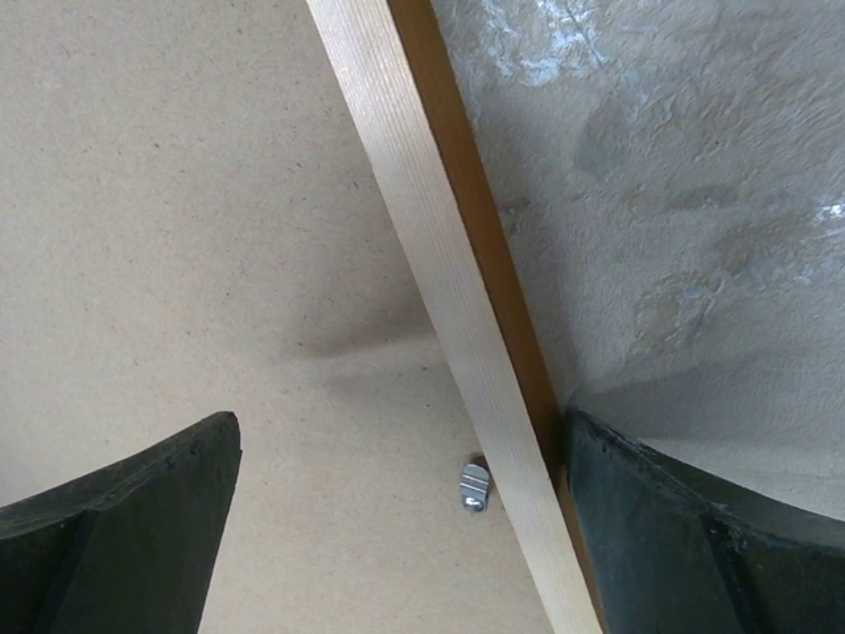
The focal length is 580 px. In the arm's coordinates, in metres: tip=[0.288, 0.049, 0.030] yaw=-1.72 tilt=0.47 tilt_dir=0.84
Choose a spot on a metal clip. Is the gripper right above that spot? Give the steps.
Metal clip: at (475, 481)
Going straight down, the gripper lands at: (421, 392)
Error right in the image ≈ 0.018 m
Error up in the image ≈ -0.026 m
Image right, in the arm's axes = (cos(yaw), sin(yaw)) = (cos(-1.72), sin(-1.72)) = (-0.149, -0.989)
Image up, in the arm's axes = (-sin(yaw), cos(yaw)) = (0.989, -0.149)
Move = error right × image right + error up × image up = 0.018 × (-0.149, -0.989) + (-0.026) × (0.989, -0.149) = (-0.028, -0.014) m
Goal = tip + move = (0.288, 0.049) + (-0.028, -0.014) = (0.260, 0.035) m
Length of the move = √((-0.028)² + (-0.014)²) = 0.031 m
Lined up (within 0.02 m)? 0.031 ≥ 0.02, so no
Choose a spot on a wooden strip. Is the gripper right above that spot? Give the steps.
Wooden strip: at (386, 49)
Going straight down, the gripper lands at: (421, 392)
Error right in the image ≈ -0.005 m
Error up in the image ≈ 0.087 m
Image right, in the arm's axes = (cos(yaw), sin(yaw)) = (cos(-1.72), sin(-1.72)) = (-0.149, -0.989)
Image up, in the arm's axes = (-sin(yaw), cos(yaw)) = (0.989, -0.149)
Move = error right × image right + error up × image up = -0.005 × (-0.149, -0.989) + 0.087 × (0.989, -0.149) = (0.087, -0.008) m
Goal = tip + move = (0.288, 0.049) + (0.087, -0.008) = (0.375, 0.041) m
Length of the move = √(0.087² + (-0.008)²) = 0.087 m
Lined up (within 0.02 m)? 0.087 ≥ 0.02, so no
